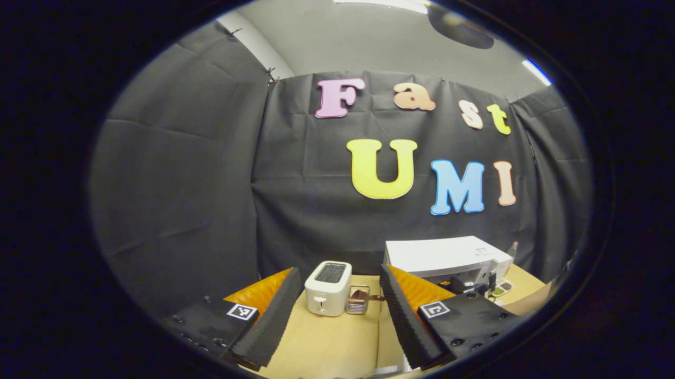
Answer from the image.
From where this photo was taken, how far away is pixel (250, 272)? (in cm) 69.2 cm
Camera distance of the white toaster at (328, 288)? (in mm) 439 mm
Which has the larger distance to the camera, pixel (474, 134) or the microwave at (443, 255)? pixel (474, 134)
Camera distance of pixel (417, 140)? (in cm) 77.2 cm
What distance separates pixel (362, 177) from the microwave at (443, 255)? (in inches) 20.7 in
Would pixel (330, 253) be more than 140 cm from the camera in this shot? no
